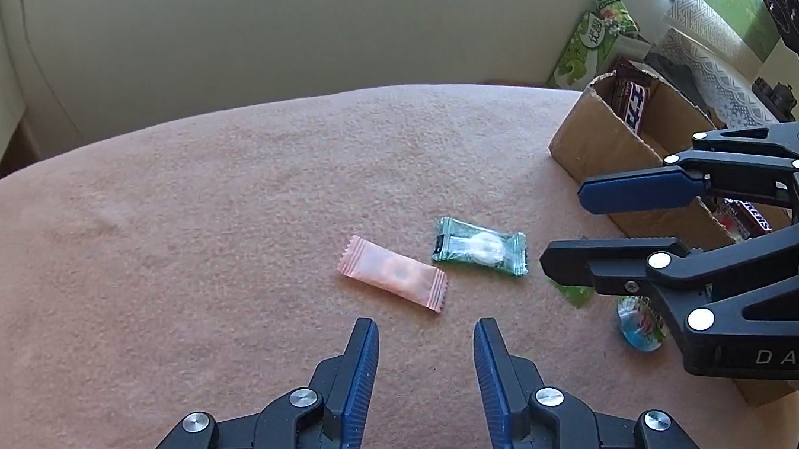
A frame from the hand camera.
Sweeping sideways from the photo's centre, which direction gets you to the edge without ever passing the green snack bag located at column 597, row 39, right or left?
left
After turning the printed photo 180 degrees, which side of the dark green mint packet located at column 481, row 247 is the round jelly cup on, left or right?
left
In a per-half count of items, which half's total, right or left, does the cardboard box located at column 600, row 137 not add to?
left
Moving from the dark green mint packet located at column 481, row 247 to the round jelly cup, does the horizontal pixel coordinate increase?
yes
